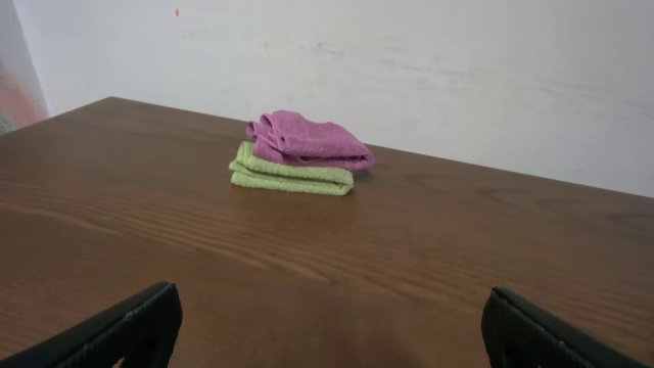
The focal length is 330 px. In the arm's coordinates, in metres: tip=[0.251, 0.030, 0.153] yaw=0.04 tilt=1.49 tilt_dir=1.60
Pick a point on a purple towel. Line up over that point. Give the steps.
Purple towel: at (298, 142)
Where the gripper would land: below the picture
Gap right in the picture: about -0.028 m
Gap up in the picture: about 0.323 m
Picture right, in the arm's axes = (cos(yaw), sin(yaw)) = (cos(0.04), sin(0.04)) = (0.999, 0.040)
Picture up, in the arm's axes = (-sin(yaw), cos(yaw)) = (-0.040, 0.999)
Move = gap right * picture right + gap up * picture up = -0.028 * (0.999, 0.040) + 0.323 * (-0.040, 0.999) = (-0.041, 0.322) m
New position = tip + move = (0.251, 0.030) + (-0.041, 0.322) = (0.210, 0.352) m
Length of the move = sqrt((-0.041)^2 + 0.322^2) = 0.325 m
Already lined up (within 0.02 m)? 0.325 >= 0.02, so no
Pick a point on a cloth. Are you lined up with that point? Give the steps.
Cloth: at (262, 174)
Where the gripper would land: below the picture
Gap right in the picture: about -0.072 m
Gap up in the picture: about 0.317 m
Picture right, in the arm's axes = (cos(yaw), sin(yaw)) = (cos(0.04), sin(0.04)) = (0.999, 0.040)
Picture up, in the arm's axes = (-sin(yaw), cos(yaw)) = (-0.040, 0.999)
Move = gap right * picture right + gap up * picture up = -0.072 * (0.999, 0.040) + 0.317 * (-0.040, 0.999) = (-0.085, 0.314) m
New position = tip + move = (0.251, 0.030) + (-0.085, 0.314) = (0.166, 0.344) m
Length of the move = sqrt((-0.085)^2 + 0.314^2) = 0.325 m
Lined up (within 0.02 m)? 0.325 >= 0.02, so no
